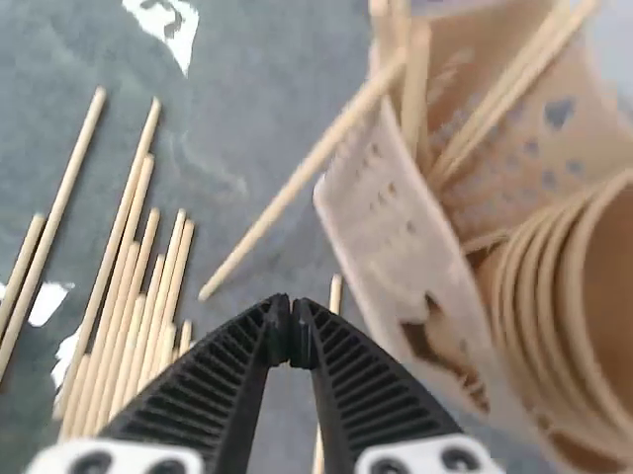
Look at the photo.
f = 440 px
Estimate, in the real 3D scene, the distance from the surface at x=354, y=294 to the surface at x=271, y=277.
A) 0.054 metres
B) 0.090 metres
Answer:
A)
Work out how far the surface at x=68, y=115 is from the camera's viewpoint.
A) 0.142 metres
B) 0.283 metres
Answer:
B)
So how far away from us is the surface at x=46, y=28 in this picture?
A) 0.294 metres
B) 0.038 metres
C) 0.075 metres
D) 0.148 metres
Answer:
A)
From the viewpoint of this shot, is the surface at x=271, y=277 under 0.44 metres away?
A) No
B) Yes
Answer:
B)
